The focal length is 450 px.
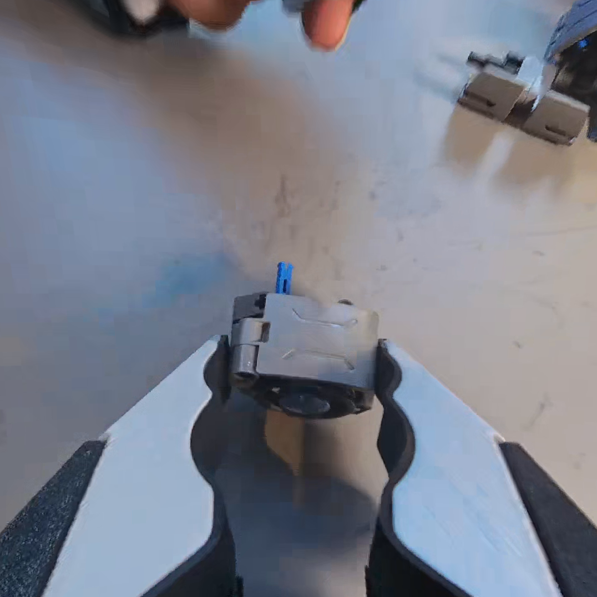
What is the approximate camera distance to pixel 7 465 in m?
0.143

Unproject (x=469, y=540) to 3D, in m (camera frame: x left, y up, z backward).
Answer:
(-0.027, -0.039, -0.064)

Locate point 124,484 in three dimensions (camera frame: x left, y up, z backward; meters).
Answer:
(0.032, -0.035, -0.077)

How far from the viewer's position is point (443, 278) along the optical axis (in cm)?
18.7

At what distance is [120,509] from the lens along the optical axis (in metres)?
0.071

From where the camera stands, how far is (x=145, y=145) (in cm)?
21.3

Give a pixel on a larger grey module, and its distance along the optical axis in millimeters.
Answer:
[583,60], 222 millimeters

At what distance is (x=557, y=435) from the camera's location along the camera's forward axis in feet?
0.509

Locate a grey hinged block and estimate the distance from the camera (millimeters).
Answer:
(303, 342), 124 millimeters

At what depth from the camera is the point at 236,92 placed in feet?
0.755

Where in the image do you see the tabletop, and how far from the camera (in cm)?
(6,227), 18.9 cm

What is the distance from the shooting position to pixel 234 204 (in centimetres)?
20.0

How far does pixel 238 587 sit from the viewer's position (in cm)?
12.5
